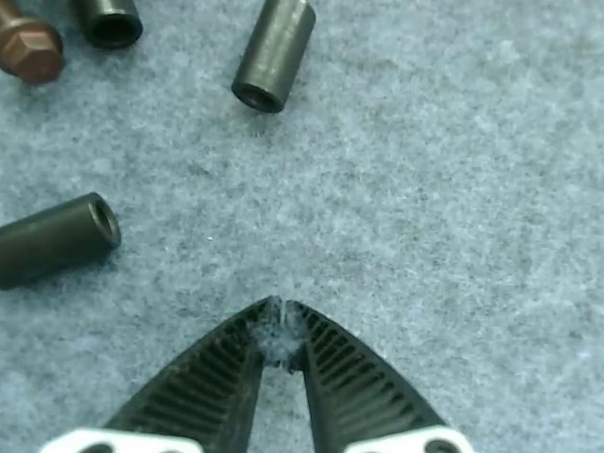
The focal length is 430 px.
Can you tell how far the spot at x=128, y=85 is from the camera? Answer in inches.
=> approximately 5.7 in
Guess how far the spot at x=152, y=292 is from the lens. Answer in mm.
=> approximately 135 mm
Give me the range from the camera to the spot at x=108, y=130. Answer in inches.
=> approximately 5.6 in
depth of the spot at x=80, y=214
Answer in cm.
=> approximately 12.4 cm
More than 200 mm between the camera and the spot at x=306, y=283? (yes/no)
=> no
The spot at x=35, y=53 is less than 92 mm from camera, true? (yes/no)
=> no
